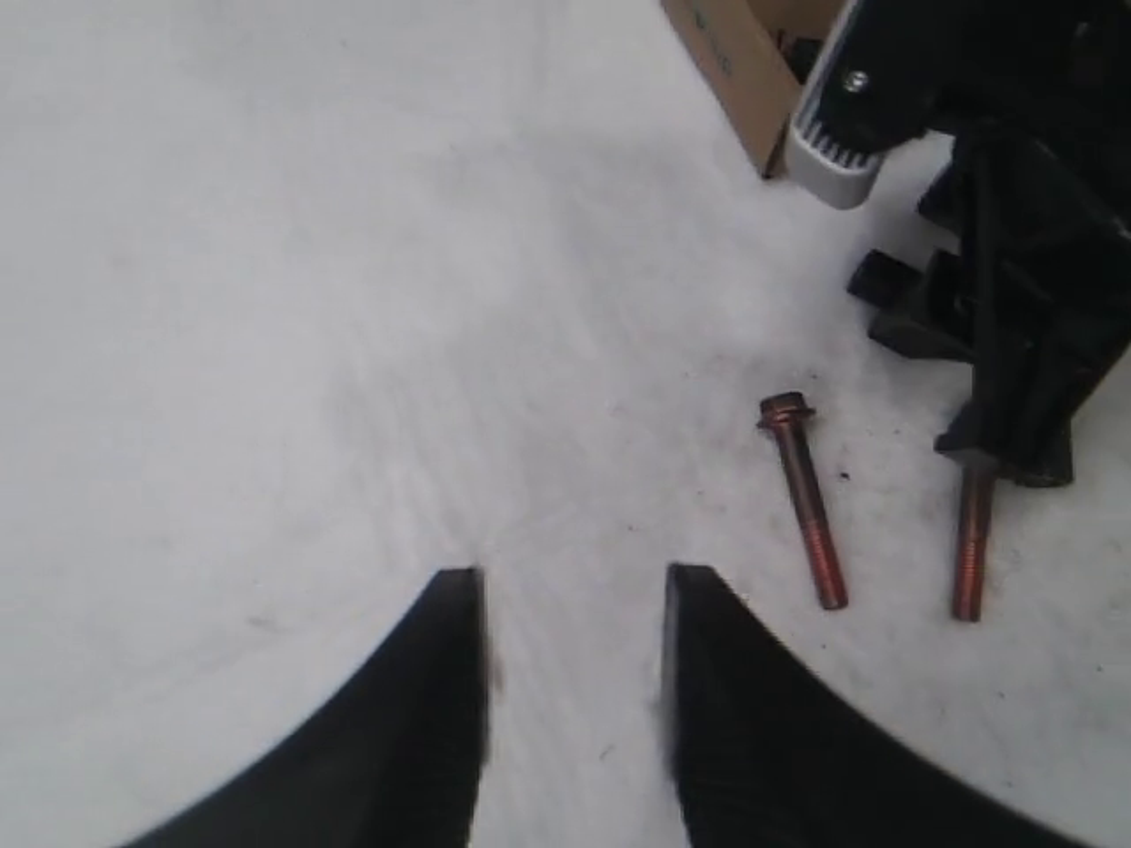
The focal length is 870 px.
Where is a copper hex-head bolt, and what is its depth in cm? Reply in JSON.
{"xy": [787, 410], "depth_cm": 29.9}
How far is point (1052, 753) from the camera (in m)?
0.285
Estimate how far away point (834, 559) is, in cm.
29.5
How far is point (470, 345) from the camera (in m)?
0.318
